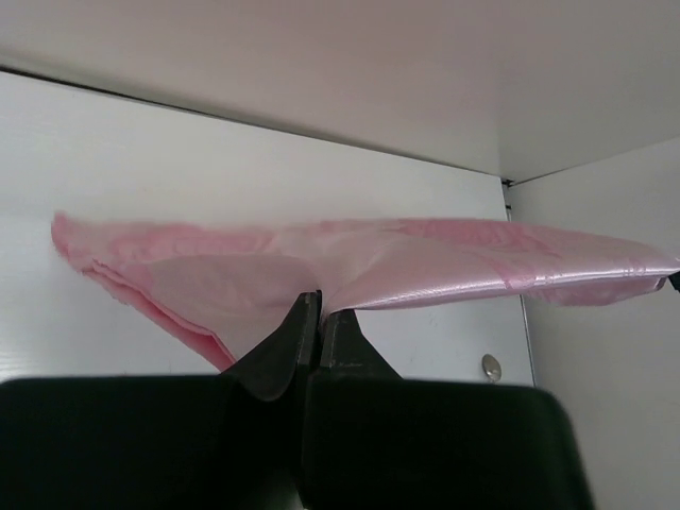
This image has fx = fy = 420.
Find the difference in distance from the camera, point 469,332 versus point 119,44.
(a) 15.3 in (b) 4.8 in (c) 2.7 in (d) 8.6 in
a

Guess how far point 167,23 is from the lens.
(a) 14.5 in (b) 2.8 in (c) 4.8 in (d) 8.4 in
a

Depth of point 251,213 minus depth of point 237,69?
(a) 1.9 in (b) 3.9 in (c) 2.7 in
b

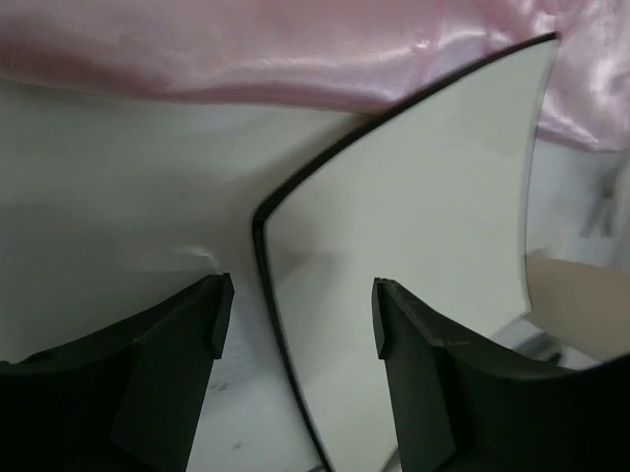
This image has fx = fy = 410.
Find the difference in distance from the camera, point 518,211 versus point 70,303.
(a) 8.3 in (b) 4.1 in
a

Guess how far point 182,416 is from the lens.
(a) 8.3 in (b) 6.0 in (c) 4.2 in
c

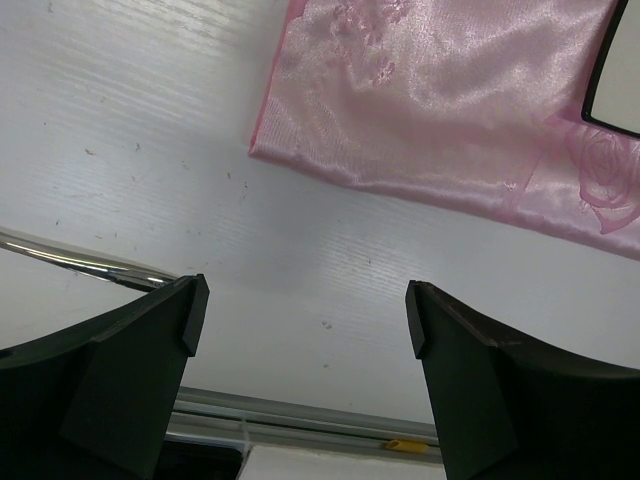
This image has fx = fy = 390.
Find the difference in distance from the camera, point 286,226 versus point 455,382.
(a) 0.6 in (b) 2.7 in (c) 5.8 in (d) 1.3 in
c

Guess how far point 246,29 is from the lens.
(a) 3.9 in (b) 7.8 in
b

